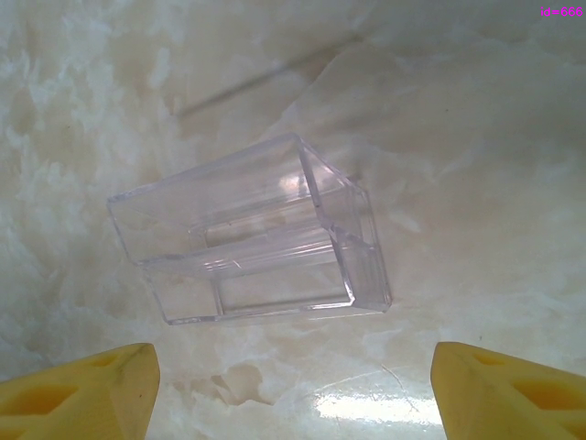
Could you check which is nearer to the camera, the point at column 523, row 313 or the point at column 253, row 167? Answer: point at column 523, row 313
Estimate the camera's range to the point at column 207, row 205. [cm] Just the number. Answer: 22.1
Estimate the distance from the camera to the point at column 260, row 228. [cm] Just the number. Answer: 20.6
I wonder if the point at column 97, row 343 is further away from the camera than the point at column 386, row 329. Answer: Yes
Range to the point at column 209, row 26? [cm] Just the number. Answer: 20.6
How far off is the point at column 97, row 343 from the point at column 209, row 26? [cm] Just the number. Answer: 24.7
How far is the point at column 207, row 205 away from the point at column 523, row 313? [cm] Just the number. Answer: 17.3
